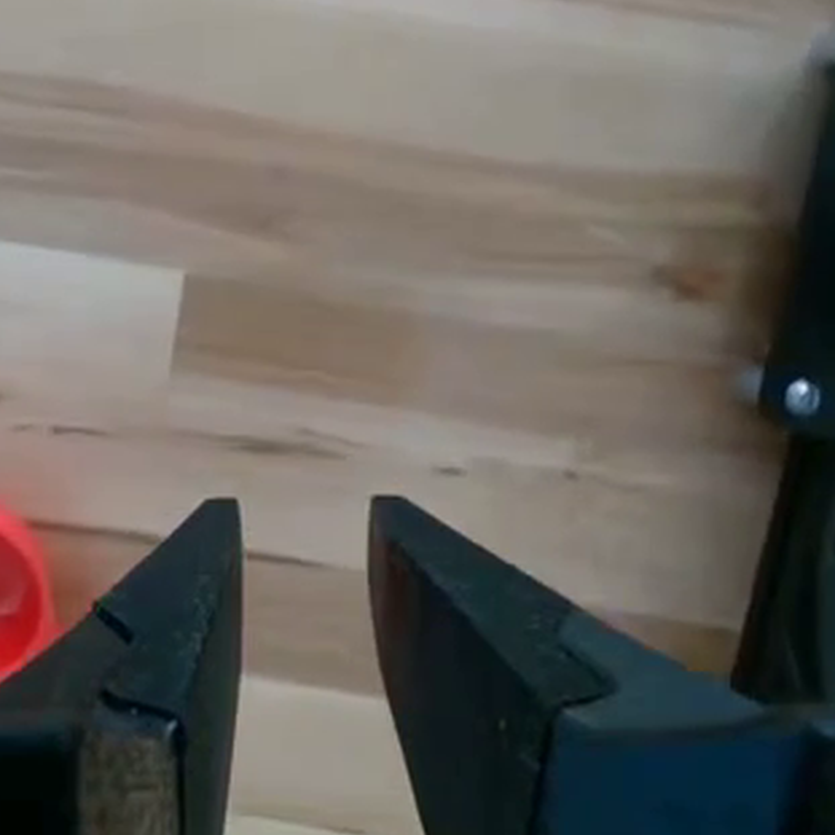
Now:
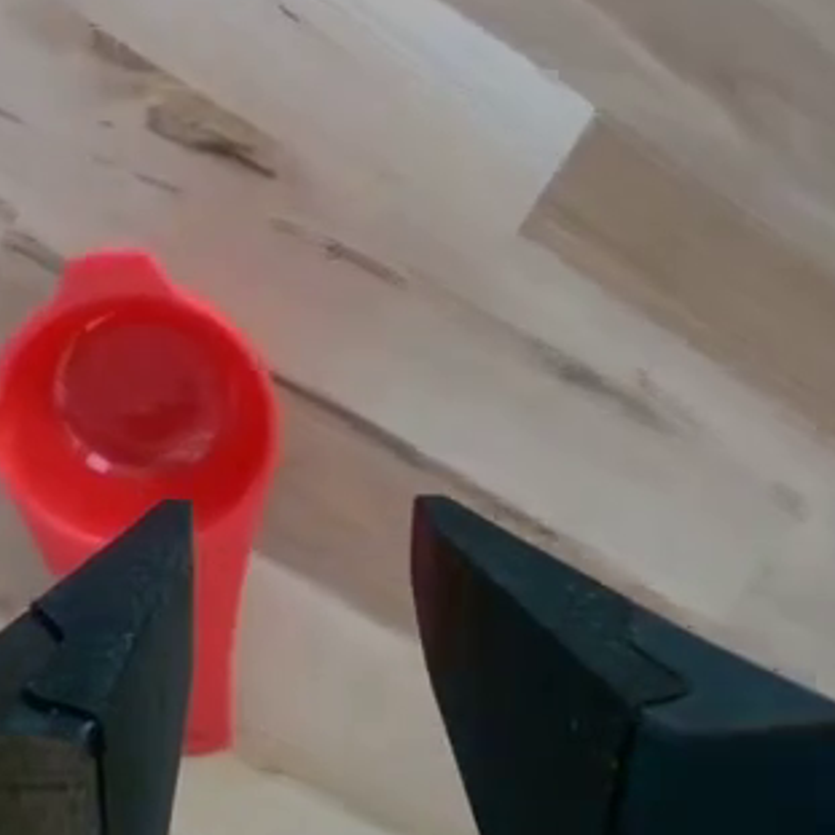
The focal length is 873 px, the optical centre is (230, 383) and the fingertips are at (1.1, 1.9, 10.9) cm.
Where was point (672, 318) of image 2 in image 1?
[308, 383]
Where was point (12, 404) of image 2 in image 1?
out of view
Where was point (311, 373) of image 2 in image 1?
[84, 515]
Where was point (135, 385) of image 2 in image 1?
out of view
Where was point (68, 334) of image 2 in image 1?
out of view
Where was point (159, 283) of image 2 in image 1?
out of view
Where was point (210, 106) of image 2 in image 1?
out of view
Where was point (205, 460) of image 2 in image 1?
[20, 610]
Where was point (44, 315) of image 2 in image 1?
out of view
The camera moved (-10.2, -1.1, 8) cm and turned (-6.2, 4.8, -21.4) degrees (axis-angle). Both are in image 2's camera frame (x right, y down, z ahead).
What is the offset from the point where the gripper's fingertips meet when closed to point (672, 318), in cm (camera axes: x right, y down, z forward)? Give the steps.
Match in image 1: (308, 383)
Lens distortion: small
With the camera's turn undone = (308, 383) rotated by (6.2, -4.8, 21.4) degrees = (249, 306)
Parallax in x = 249 − 672 = -423 px
Pixels from centre = 249 − 230 = 19 px
Depth = (focal length × move right − pixels from centre × move ahead) ÷ parallax = (873 × (-10.2) − 19 × 8) ÷ (-423) = (-8904.6 − 152) ÷ (-423) = -9056.6 ÷ (-423) = 21.4 cm
Right of the camera = (x − centre x) × depth ÷ focal length = (672 − 230) × 21.4 ÷ 873 = 10.8 cm
Down from the camera = (y − centre y) × depth ÷ focal length = (318 − 383) × 21.4 ÷ 873 = -1.6 cm
From the fingertips = (right, down, depth) − fingertips = (10.8, -1.6, 21.4) − (1.1, 1.9, 10.9) = (9.7, -3.5, 10.5) cm
If I closed now, would that point be between the fingertips? no
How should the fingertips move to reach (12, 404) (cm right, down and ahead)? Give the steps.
Match in image 1: out of view, so can't triangulate
Depth by eye ≈ 18.6 cm
Right of the camera = (x − centre x) × depth ÷ focal length = (12 − 230) × 18.6 ÷ 873 = -4.6 cm
Down from the camera = (y − centre y) × depth ÷ focal length = (404 − 383) × 18.6 ÷ 873 = 0.4 cm
From the fingertips = (right, down, depth) − fingertips = (-4.6, 0.4, 18.6) − (1.1, 1.9, 10.9) = (-5.7, -1.5, 7.7) cm
If I closed now, would that point be between the fingertips? no
